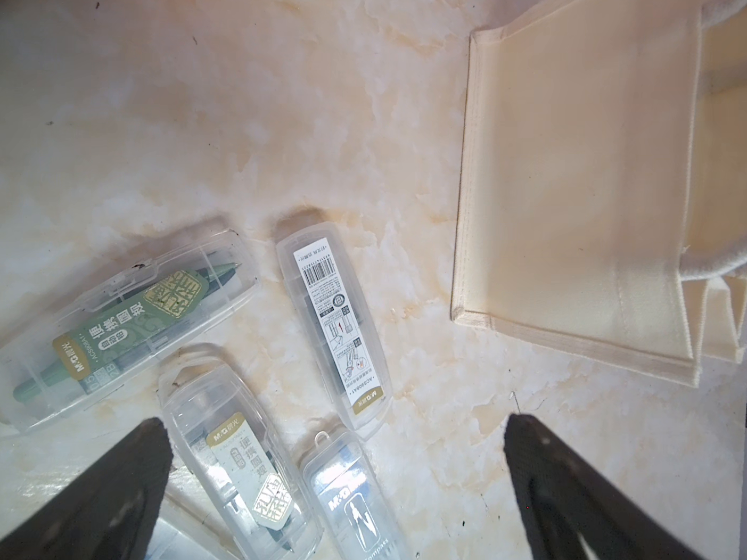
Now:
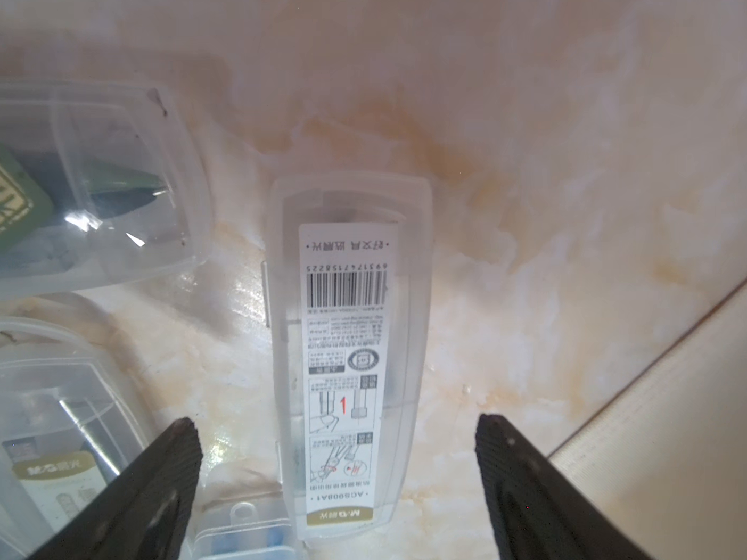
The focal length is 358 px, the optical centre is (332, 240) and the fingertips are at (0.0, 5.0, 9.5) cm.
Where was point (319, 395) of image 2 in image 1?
[329, 327]
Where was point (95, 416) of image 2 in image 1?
[237, 390]
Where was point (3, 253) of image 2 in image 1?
[192, 312]
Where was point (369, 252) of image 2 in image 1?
[321, 252]
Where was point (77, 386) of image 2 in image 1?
[223, 377]
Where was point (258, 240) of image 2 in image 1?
[275, 278]
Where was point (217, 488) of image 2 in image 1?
[301, 442]
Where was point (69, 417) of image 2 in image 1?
[225, 395]
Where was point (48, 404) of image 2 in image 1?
[213, 394]
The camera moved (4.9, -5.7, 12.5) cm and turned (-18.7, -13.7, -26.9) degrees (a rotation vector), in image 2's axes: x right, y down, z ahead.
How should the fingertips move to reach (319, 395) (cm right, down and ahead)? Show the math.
Match in image 1: (329, 327)
Lens distortion: small
Without the rotation = (329, 327) rotated by (18.7, 13.7, 26.9) degrees = (401, 222)
Disparity in y = 222 - 395 = -173 px
Pixels from centre = 222 - 240 = -18 px
Depth = (focal length * move down - pixels from centre * move ahead) / disparity = (358 * (-5.7) - (-18) * 12.5) / (-173) = (-2040.6 - (-225)) / (-173) = -1815.6 / (-173) = 10.5 cm
Right of the camera ≈ -0.4 cm
Down from the camera ≈ 4.3 cm
Offset = (right, down, depth) - fingertips = (-0.4, 4.3, 10.5) - (0.0, 5.0, 9.5) = (-0.4, -0.7, 1.0) cm
Between the fingers? maybe
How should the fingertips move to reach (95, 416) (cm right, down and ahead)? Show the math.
Match in image 1: (237, 390)
Lens distortion: small
Without the rotation = (237, 390) rotated by (18.7, 13.7, 26.9) degrees = (300, 232)
Disparity in x = 300 - 95 = 205 px
Pixels from centre = 300 - 332 = -32 px
Depth = (focal length * move right - pixels from centre * move ahead) / disparity = (358 * 4.9 - (-32) * 12.5) / 205 = (1754.2 - (-400)) / 205 = 2154.2 / 205 = 10.5 cm
Right of the camera ≈ -7.0 cm
Down from the camera ≈ 4.9 cm
Offset = (right, down, depth) - fingertips = (-7.0, 4.9, 10.5) - (0.0, 5.0, 9.5) = (-7.0, -0.1, 1.0) cm
Between the fingers? no
